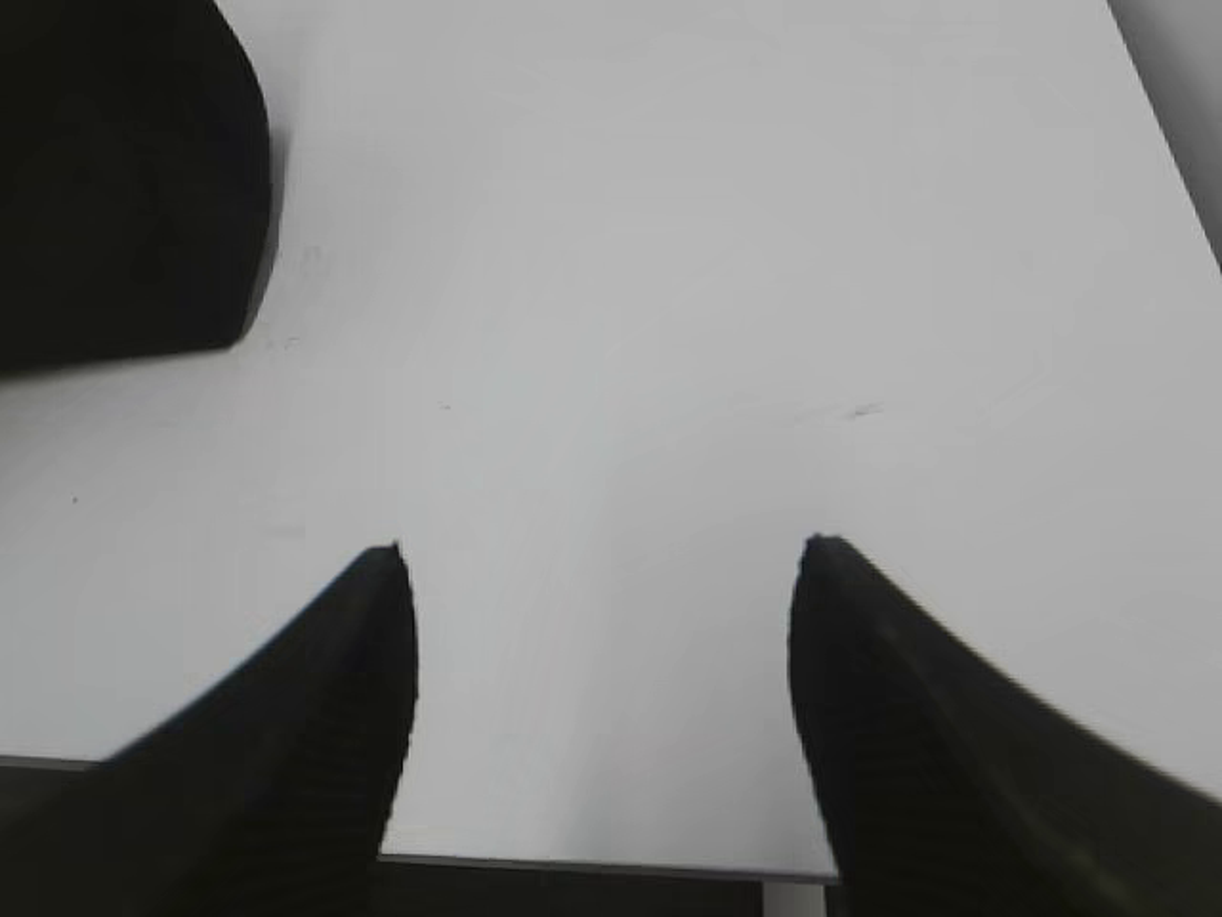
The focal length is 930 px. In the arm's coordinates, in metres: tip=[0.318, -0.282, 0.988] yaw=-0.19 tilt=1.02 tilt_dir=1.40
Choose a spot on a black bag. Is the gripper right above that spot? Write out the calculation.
Black bag: pixel (115, 172)
Going straight down, the gripper lands at: (621, 884)
Gap right in the image ≈ -0.183 m
Gap up in the image ≈ 0.232 m
Image right, in the arm's axes = (cos(yaw), sin(yaw)) = (cos(-0.19), sin(-0.19)) = (0.982, -0.189)
Image up, in the arm's axes = (-sin(yaw), cos(yaw)) = (0.189, 0.982)
Move = gap right × image right + gap up × image up = -0.183 × (0.982, -0.189) + 0.232 × (0.189, 0.982) = (-0.136, 0.262) m
Target = tip + move = (0.318, -0.282) + (-0.136, 0.262) = (0.182, -0.020) m
Length of the move = √((-0.136)² + 0.262²) = 0.295 m
Lined up (within 0.02 m)? 0.295 ≥ 0.02, so no
